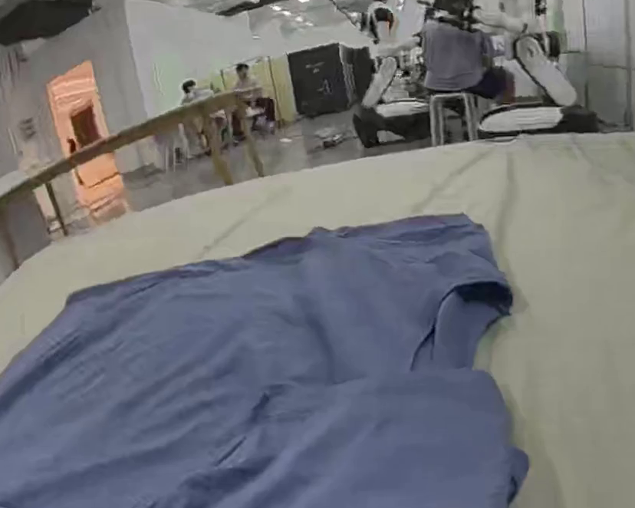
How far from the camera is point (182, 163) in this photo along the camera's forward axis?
6958 millimetres

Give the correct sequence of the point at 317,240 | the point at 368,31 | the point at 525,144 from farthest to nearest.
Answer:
the point at 368,31 → the point at 525,144 → the point at 317,240

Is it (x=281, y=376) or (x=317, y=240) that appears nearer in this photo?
(x=281, y=376)

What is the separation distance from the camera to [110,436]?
32.0 cm

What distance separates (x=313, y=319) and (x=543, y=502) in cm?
25.4

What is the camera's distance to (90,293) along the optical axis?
2.211 feet

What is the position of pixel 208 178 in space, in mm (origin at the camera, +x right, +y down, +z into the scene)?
(-1313, -905, 5183)

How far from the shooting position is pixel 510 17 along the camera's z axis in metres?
1.98

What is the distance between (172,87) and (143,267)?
723.4 centimetres

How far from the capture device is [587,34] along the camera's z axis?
3.04 m

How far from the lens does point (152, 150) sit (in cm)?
687.5

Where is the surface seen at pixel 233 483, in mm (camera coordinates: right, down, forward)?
(-58, 132, 239)

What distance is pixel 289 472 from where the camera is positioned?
0.23 meters

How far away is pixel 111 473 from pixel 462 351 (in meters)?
0.28

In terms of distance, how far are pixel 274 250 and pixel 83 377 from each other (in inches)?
11.01

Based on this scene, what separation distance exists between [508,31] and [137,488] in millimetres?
2530

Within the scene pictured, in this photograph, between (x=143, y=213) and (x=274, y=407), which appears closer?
(x=274, y=407)

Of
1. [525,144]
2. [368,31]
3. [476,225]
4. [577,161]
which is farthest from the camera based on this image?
[368,31]

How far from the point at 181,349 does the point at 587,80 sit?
411.4cm

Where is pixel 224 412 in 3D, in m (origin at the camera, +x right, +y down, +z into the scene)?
(-0.073, 0.111, 0.308)

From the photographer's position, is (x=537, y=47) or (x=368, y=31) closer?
(x=537, y=47)

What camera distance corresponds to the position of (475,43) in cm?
261.6

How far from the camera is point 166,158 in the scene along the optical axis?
693.6cm
